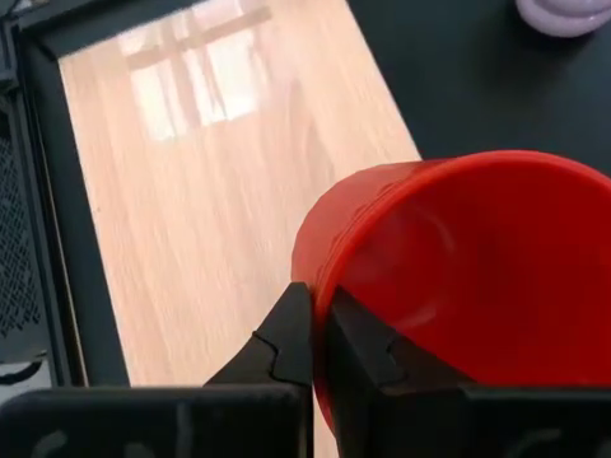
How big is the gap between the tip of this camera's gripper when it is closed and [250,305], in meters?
0.115

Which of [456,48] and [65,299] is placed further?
[456,48]

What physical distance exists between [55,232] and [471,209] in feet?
1.275

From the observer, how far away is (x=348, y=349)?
73mm

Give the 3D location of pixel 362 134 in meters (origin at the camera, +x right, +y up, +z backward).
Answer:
(0.031, 0.053, -0.234)

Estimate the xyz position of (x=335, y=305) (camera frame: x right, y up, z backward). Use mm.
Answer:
(6, -17, -90)

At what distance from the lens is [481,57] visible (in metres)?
0.401

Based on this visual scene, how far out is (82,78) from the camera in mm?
260

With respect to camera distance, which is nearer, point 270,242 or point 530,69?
point 270,242

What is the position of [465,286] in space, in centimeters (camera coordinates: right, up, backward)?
(6.2, -2.3, -16.5)

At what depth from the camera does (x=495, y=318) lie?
0.508 ft

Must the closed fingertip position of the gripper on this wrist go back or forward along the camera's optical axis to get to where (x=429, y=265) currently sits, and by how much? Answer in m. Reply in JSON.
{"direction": "forward", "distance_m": 0.060}

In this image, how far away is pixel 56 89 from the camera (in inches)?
16.90

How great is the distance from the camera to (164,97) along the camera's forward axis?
25.2 centimetres

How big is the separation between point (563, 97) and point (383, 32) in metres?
0.175

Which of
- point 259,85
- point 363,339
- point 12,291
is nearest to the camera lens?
point 363,339

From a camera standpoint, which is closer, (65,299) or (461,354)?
(461,354)

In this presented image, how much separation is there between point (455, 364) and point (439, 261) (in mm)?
39

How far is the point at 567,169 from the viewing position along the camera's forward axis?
0.334ft

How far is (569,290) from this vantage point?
0.131 metres

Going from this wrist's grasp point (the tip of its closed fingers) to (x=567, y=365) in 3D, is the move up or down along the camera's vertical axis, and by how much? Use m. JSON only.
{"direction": "down", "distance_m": 0.021}

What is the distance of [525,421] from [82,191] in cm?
44.0

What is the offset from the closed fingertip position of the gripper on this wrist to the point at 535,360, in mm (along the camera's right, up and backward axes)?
(72, -23, -28)

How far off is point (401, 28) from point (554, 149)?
182 mm

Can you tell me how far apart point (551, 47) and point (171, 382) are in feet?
1.417

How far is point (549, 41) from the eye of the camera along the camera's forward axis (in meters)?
0.400

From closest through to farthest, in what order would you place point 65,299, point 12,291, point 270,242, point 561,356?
point 561,356 → point 270,242 → point 65,299 → point 12,291
